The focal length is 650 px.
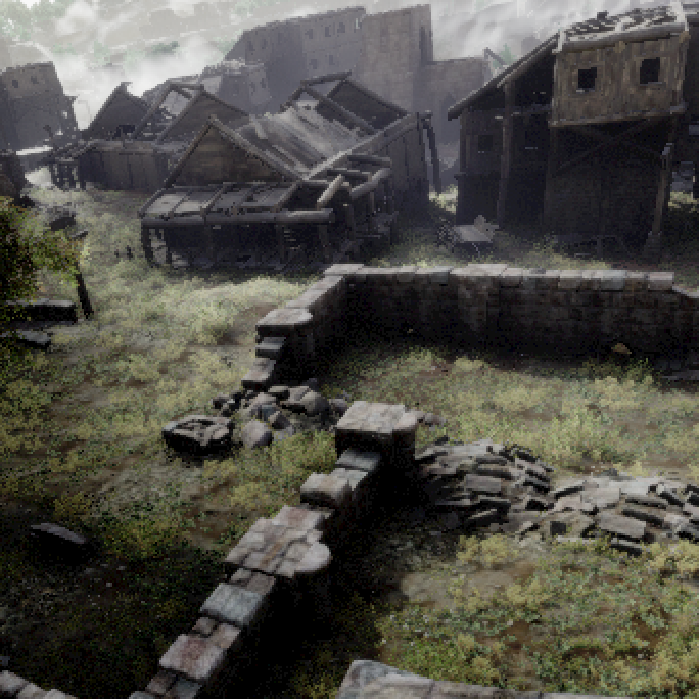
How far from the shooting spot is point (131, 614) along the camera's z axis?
434 inches

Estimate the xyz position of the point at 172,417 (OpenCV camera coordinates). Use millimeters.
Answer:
(-5227, 2012, 18685)

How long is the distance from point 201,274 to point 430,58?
42.8 meters

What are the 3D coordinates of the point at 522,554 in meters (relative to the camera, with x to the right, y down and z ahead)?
(3.22, 3.92, 12.46)

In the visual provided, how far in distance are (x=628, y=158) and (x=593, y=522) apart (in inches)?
1034

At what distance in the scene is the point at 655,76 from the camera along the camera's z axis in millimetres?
39659

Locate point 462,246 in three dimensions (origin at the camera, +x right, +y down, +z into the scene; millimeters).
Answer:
(5276, -4769, 34204)

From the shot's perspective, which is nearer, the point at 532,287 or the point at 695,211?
the point at 532,287

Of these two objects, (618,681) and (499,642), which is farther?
(499,642)

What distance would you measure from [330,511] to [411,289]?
43.0ft

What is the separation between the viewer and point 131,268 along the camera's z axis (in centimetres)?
3451

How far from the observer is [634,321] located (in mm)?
21538

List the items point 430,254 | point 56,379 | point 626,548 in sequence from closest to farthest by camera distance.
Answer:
point 626,548
point 56,379
point 430,254

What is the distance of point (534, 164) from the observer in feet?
126

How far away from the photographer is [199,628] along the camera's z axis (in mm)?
9065

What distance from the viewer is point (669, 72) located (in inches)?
1228

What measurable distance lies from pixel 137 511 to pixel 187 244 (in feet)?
85.1

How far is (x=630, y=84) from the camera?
31.7m

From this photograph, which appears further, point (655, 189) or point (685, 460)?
point (655, 189)

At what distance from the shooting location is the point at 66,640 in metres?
10.3

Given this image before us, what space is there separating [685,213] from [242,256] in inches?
955

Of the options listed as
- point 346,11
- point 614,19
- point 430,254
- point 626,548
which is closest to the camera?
point 626,548

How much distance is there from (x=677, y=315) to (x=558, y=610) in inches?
509
